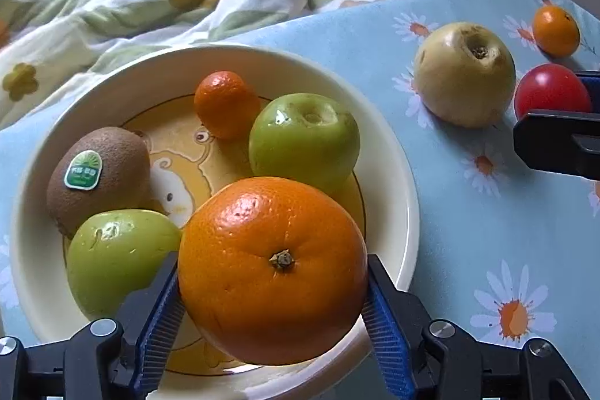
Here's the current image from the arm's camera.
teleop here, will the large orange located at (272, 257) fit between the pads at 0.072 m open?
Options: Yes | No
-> Yes
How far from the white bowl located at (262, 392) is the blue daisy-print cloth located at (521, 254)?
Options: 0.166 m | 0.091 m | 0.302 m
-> 0.166 m
